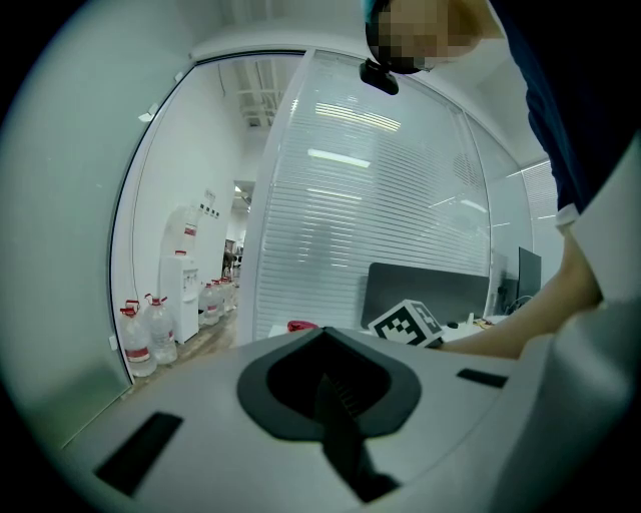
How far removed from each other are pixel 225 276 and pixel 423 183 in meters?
2.955

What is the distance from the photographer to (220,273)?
2.218 metres

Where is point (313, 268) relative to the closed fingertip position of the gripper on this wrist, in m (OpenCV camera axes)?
(-0.031, -0.009, 0.408)

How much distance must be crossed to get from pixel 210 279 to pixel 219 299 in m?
0.355

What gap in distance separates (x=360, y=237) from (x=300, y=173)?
1.060 feet

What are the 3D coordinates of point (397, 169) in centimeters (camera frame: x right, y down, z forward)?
(33.4, -37.4, 56.6)

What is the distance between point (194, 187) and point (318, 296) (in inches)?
74.54

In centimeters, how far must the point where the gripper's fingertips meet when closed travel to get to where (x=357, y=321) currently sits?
47.9

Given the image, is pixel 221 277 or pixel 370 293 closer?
pixel 370 293

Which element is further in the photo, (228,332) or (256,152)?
(256,152)

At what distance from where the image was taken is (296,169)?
51.4 cm

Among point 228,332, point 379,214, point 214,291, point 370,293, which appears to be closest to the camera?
point 370,293

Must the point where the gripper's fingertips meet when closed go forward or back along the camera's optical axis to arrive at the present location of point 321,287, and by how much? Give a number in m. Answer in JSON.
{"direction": "forward", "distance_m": 0.410}

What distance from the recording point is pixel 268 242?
49.9 centimetres

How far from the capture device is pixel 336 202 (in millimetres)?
531

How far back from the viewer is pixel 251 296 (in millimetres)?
473

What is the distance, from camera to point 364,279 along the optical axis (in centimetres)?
53.9

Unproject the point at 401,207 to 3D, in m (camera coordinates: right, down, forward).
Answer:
(0.332, -0.196, 0.565)

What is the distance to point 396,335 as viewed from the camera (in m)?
0.158

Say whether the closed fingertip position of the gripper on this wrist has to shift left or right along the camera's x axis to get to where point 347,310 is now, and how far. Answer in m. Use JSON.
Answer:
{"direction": "right", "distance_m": 0.089}

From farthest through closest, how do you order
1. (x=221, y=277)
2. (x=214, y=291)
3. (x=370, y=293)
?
(x=221, y=277) → (x=214, y=291) → (x=370, y=293)

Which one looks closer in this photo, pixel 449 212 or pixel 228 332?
pixel 449 212

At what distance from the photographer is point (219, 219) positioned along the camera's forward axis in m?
2.036

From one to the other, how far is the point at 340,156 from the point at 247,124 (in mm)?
2975

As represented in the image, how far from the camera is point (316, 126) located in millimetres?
525

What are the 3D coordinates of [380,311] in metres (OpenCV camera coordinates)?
(0.211, 0.199, 0.498)

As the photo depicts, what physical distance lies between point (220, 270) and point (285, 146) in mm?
2368
